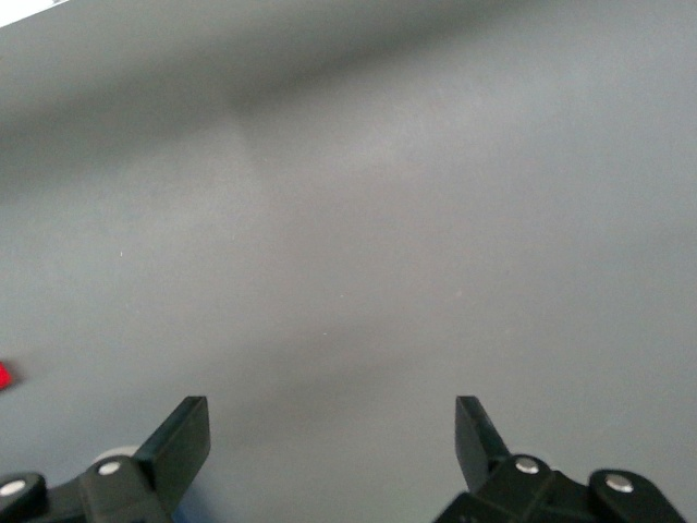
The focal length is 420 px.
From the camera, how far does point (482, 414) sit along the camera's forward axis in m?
0.133

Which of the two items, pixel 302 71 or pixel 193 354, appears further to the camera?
pixel 193 354

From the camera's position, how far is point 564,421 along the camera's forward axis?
23.52 inches

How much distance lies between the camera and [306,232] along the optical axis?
0.560m

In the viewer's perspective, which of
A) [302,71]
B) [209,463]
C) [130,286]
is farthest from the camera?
[209,463]

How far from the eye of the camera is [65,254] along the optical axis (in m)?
0.564

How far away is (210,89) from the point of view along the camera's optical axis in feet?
1.746

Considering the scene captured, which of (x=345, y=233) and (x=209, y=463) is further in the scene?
(x=209, y=463)

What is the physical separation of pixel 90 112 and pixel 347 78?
1.091 ft

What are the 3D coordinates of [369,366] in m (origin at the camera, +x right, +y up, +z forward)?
(0.026, -0.144, 0.587)

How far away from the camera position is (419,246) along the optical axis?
563mm

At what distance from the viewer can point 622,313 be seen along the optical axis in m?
0.574

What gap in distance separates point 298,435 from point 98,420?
0.289m

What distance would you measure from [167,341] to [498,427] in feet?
1.582

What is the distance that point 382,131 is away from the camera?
540 mm

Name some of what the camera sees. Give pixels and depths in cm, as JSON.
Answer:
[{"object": "red cube", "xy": [3, 376], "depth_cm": 58.7}]

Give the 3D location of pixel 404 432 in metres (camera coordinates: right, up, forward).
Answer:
(0.076, -0.242, 0.602)

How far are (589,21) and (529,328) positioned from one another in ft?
1.308
